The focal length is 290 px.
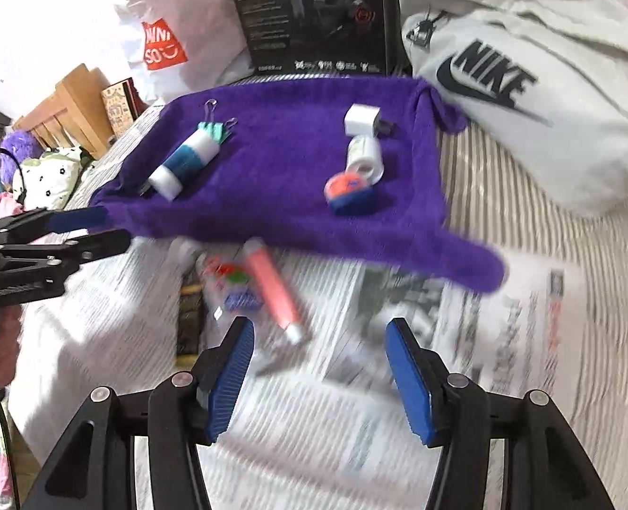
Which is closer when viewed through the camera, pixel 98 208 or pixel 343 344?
pixel 343 344

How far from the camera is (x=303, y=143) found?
274 mm

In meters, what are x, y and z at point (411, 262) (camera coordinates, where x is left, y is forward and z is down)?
(-0.064, 0.182, 0.005)

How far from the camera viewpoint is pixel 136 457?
5.57 inches

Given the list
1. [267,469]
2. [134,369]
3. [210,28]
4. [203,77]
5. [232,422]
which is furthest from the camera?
[203,77]

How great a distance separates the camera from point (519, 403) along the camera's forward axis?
63mm

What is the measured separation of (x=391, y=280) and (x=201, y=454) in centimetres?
17.2

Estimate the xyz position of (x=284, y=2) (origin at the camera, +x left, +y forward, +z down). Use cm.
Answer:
(4.0, 26.9, -32.6)

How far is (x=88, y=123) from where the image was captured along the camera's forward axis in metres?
0.62

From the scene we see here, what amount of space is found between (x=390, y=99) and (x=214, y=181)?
0.20m

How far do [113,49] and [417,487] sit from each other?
999mm

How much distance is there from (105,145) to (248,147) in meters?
0.78

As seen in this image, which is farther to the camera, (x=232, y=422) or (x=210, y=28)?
(x=210, y=28)

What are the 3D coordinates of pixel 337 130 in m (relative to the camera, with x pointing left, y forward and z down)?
(-0.023, 0.277, -0.127)

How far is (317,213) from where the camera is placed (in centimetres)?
22.5

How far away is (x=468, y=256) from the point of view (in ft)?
0.52

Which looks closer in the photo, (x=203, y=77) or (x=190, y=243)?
(x=190, y=243)

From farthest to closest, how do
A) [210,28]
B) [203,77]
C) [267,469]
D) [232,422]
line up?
[203,77]
[210,28]
[232,422]
[267,469]

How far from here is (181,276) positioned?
222 millimetres

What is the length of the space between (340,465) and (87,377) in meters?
0.22

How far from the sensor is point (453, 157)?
0.792 ft

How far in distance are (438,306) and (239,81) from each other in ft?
1.43

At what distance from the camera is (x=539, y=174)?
7.76 inches
